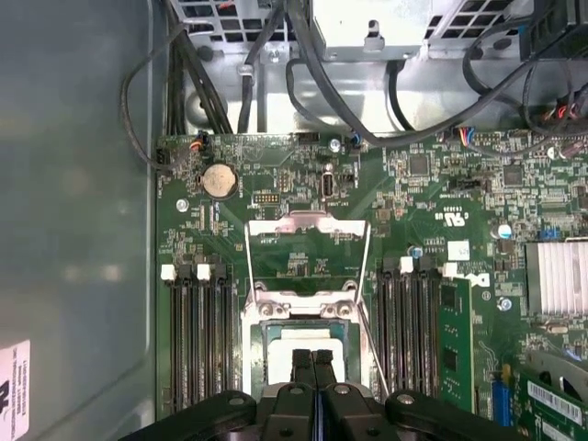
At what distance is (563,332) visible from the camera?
0.216m

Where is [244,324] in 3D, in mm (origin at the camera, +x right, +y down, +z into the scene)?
(-28, 60, 217)

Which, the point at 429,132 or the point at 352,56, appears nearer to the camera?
the point at 352,56

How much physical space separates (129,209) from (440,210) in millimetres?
180

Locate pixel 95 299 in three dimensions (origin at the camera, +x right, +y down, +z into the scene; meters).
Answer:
(-0.087, 0.033, 0.160)

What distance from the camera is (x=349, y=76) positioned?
0.242m

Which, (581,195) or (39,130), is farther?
(581,195)

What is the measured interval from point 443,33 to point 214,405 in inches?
9.61

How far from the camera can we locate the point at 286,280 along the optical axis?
221 millimetres

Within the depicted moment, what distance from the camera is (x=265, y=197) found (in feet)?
0.735

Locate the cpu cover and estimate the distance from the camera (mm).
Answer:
(309, 226), 221 mm

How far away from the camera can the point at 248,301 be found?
21.7 centimetres

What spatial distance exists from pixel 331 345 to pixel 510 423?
0.110 metres

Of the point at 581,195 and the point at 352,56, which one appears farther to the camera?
the point at 581,195

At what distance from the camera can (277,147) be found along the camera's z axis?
226 mm

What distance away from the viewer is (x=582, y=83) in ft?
0.716

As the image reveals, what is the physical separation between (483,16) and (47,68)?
22.8 cm

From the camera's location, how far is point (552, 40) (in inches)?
6.50
